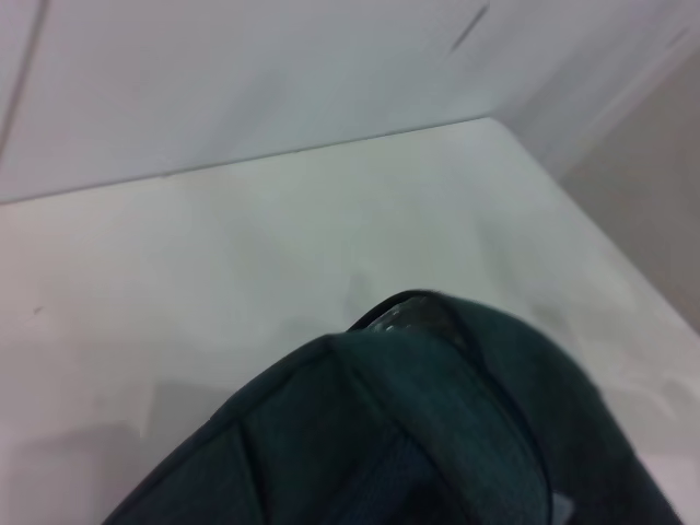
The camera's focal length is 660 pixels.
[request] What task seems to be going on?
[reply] It's unclear, but it may involve handling the dark fabric item on the white surface.
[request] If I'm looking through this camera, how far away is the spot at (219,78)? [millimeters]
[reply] 390
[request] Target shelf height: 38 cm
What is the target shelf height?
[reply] The target shelf height is 38 cm.
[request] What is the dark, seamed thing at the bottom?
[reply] A dark fabric item, possibly a bag
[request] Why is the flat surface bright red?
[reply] The flat surface isn't red; it is white or pale.
